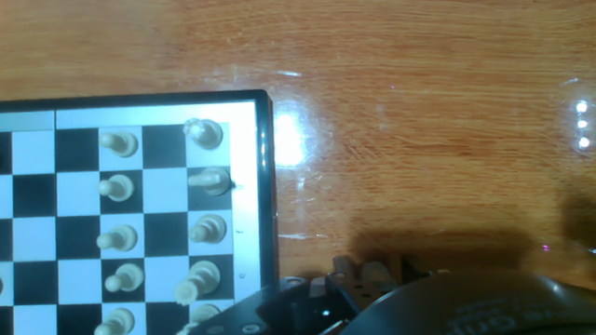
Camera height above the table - 23 centimeters
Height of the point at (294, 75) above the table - 0 centimeters
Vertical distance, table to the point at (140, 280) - 2 centimeters
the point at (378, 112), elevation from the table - 0 centimeters
